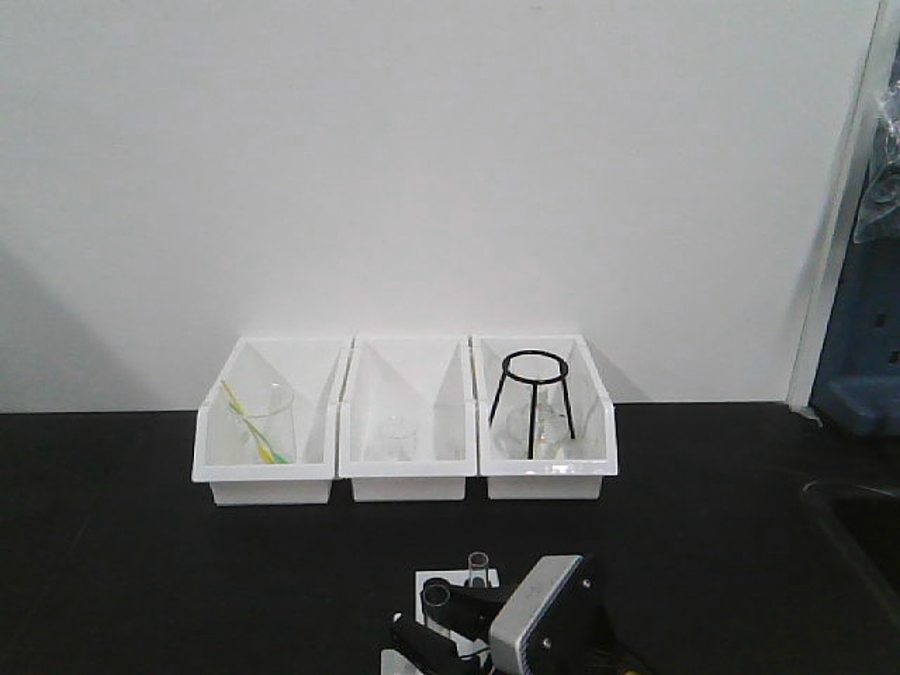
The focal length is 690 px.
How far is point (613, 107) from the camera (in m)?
0.84
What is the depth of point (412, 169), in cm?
86.3
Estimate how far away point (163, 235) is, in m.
0.89
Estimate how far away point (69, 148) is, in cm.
83.9
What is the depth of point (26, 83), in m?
0.80
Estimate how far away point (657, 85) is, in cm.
83.2
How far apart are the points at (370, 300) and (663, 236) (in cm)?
39.5
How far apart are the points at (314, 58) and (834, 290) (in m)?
0.73
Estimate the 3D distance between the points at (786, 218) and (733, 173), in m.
0.10
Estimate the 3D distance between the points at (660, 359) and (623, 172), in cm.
27.4
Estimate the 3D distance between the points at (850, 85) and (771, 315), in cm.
30.4
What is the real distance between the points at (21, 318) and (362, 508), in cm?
53.7
